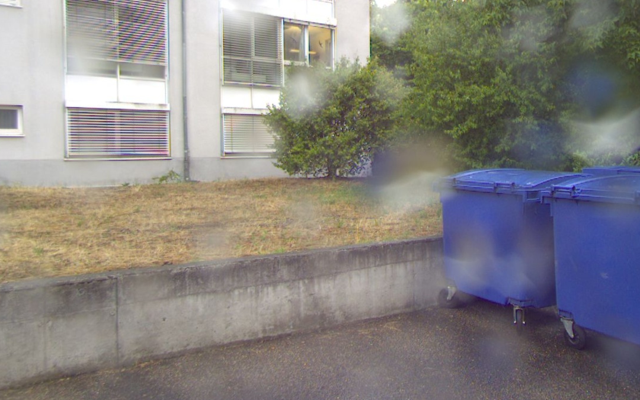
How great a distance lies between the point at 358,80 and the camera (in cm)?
1431

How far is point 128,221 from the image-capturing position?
7.33 m

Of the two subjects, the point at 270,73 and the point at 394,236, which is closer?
the point at 394,236

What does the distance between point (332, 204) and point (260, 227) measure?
2.79m

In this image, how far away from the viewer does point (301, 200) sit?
381 inches

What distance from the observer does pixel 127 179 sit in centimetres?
1422

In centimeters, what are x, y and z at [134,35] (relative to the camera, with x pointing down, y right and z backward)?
(-439, -513, -1633)

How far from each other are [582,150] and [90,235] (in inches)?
274

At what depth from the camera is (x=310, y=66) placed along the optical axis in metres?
15.6

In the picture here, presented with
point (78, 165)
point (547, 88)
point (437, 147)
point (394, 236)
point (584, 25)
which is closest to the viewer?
point (394, 236)

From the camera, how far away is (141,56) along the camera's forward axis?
16.4m

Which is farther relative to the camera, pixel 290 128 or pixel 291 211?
pixel 290 128

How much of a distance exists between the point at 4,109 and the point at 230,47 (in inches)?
250

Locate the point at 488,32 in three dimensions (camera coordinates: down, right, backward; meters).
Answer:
(-2.55, 2.65, -8.92)

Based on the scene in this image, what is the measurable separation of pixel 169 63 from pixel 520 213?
46.2 ft

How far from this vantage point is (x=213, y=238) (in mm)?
6002

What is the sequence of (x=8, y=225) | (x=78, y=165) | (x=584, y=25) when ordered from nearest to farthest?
(x=8, y=225) → (x=584, y=25) → (x=78, y=165)

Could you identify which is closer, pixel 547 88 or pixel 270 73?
pixel 547 88

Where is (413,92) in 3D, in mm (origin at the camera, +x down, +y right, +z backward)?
(-1953, 1761, -10777)

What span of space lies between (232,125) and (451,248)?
1348 cm

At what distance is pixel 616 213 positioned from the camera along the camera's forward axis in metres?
4.00

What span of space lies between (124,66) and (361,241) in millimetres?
13053

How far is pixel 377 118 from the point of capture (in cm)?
1509
